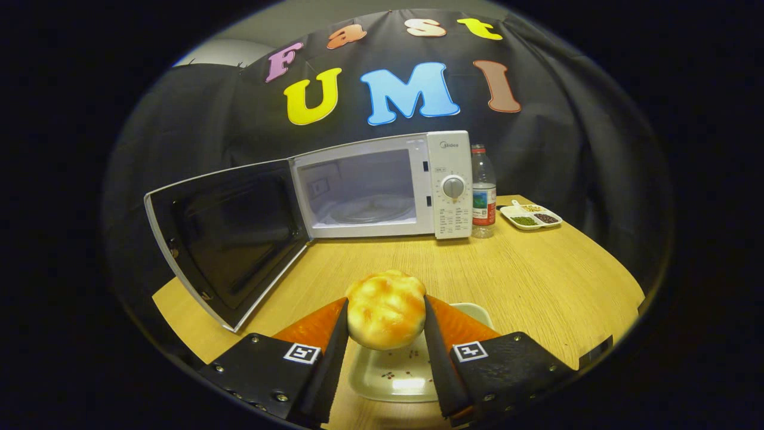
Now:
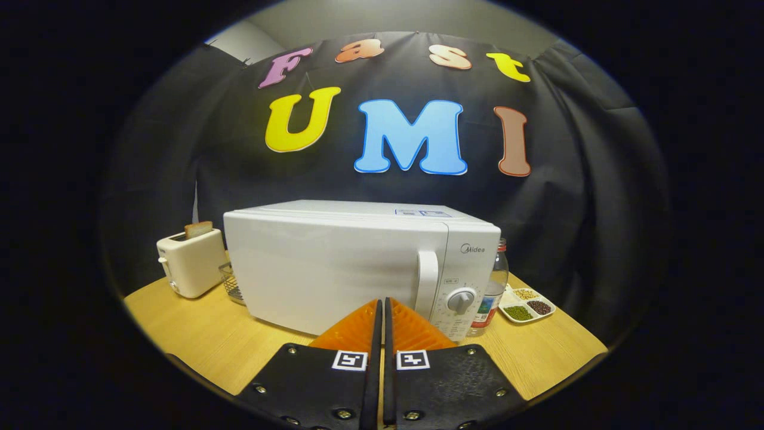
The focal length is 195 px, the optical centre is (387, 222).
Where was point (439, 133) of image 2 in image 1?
[430, 86]
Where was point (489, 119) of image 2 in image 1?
[471, 70]
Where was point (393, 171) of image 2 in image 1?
[399, 120]
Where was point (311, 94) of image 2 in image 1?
[318, 77]
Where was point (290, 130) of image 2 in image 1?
[308, 106]
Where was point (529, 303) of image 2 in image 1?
[535, 215]
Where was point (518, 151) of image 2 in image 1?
[504, 93]
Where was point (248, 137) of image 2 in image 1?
[271, 120]
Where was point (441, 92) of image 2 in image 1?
[425, 56]
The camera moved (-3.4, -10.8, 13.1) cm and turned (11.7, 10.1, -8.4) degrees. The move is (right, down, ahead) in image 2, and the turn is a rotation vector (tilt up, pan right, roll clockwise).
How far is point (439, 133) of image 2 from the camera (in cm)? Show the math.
In image 1: (430, 86)
Lens distortion: too large to triangulate
Estimated depth ≈ 52.3 cm
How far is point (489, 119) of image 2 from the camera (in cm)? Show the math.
In image 1: (471, 70)
Lens distortion: too large to triangulate
Estimated depth ≈ 50.4 cm
